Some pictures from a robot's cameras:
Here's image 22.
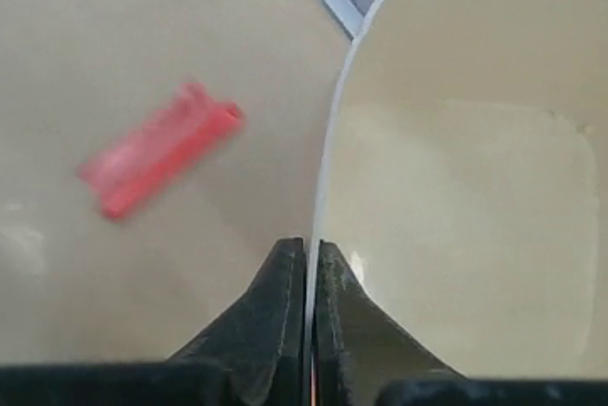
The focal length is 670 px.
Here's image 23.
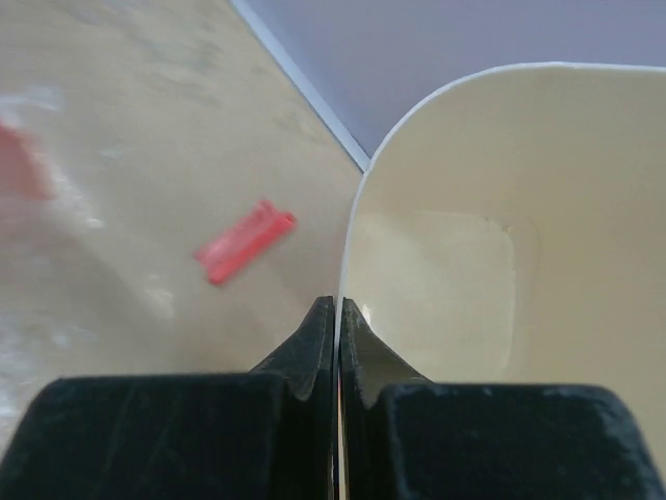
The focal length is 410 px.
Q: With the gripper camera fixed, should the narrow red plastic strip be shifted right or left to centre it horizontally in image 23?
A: right
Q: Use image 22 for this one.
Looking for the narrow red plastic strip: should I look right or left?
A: left
